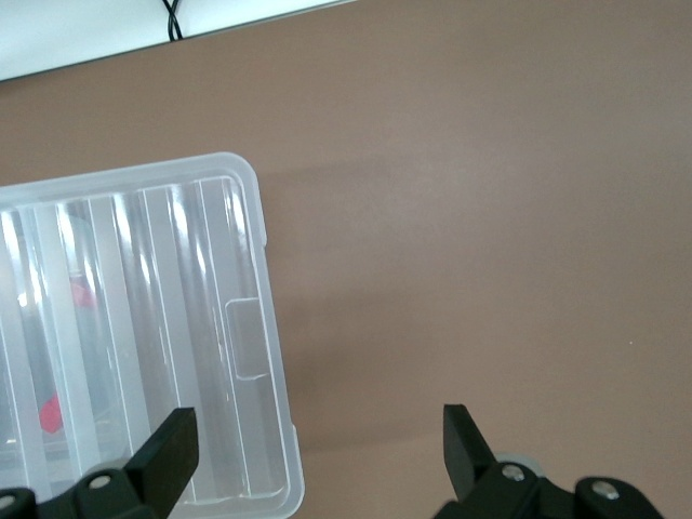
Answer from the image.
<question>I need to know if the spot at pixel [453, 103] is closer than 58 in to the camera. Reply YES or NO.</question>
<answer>YES</answer>
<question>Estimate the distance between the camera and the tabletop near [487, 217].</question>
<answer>roughly 23.6 in</answer>
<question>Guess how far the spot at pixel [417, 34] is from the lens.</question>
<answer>roughly 23.2 in</answer>
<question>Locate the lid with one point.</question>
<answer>[141, 324]</answer>
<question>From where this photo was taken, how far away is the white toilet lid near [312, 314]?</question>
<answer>There isn't a white toilet lid in this view.</answer>
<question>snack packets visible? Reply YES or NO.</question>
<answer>NO</answer>
